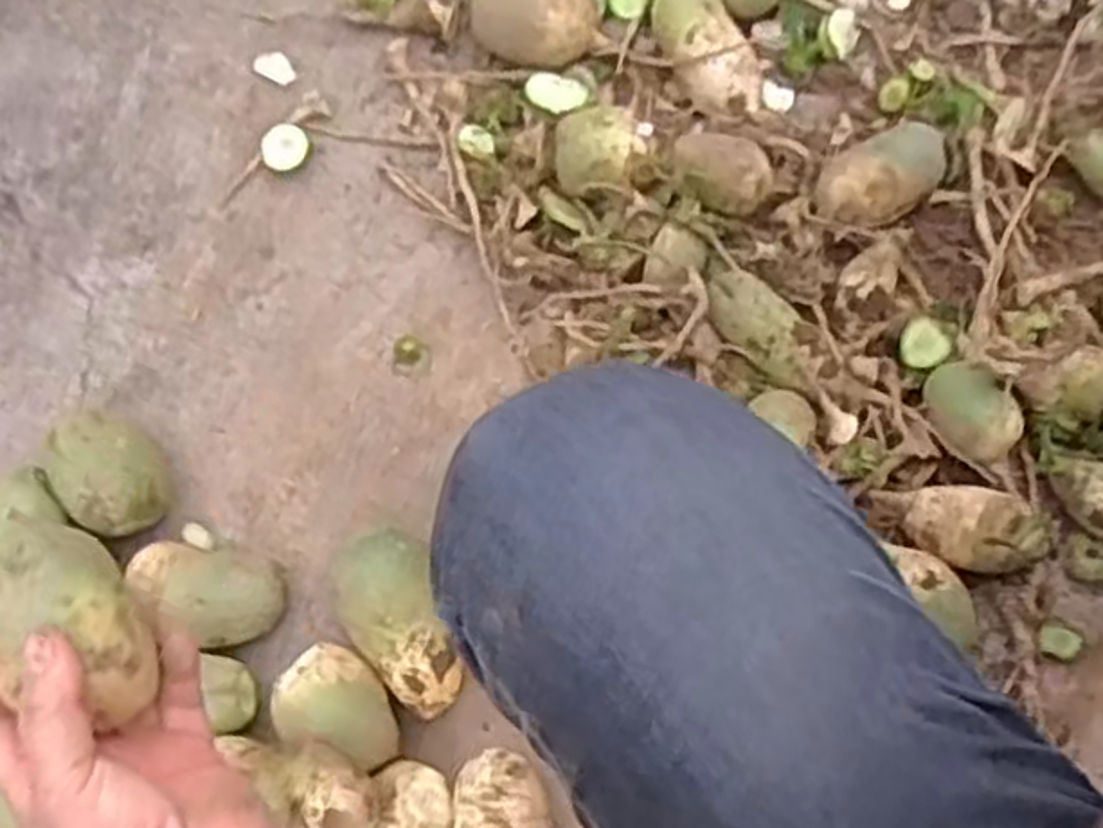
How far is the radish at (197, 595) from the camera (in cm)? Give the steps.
Endpoints: (126, 577), (287, 592)
True size ≈ 11.0 cm
Size in pixels = √((287 - 126)² + (592 - 577)²) = 162 px
Focal length ≈ 1160 px
Distance = focal length × true size / size in pixels = 1160 × 11.0 / 162 = 78.8 cm
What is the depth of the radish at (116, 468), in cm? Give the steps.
Endpoints: (40, 471), (173, 471)
True size ≈ 9.2 cm
Size in pixels = 173 - 40 = 133 px
Distance = focal length × true size / size in pixels = 1160 × 9.2 / 133 = 80.2 cm
